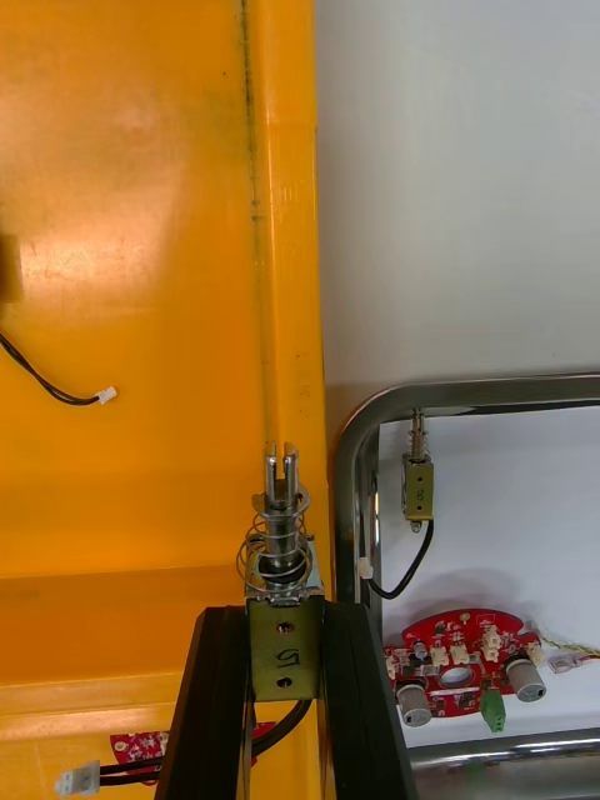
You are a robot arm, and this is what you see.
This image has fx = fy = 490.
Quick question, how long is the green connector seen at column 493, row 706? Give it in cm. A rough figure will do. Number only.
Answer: 2
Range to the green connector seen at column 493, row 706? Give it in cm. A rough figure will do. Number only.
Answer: 28
